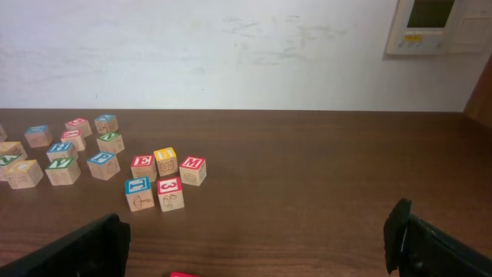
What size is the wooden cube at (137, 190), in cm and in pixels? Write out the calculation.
Actual size ≈ 4.1 cm
Opposite edges: (135, 178), (142, 208)
Apparent size = √((142 − 135)² + (208 − 178)²) = 31 px
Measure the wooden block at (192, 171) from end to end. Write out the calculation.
Actual size ≈ 4.2 cm
Opposite edges: (192, 156), (192, 184)
Apparent size = 184 − 156 = 28 px
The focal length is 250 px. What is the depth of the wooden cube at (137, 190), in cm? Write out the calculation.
Distance = focal length × actual size / apparent size = 250 × 4.1 / 31 = 33.1 cm
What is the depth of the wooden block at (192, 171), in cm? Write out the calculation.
Distance = focal length × actual size / apparent size = 250 × 4.2 / 28 = 37.5 cm
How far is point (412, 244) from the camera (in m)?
0.078
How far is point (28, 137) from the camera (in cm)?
45.2
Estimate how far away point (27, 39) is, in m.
0.550
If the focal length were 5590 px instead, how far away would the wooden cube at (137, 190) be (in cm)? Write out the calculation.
Distance = focal length × actual size / apparent size = 5590 × 4.1 / 31 = 739.3 cm
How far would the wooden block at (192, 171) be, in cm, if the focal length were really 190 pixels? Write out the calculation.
Distance = focal length × actual size / apparent size = 190 × 4.2 / 28 = 28.5 cm
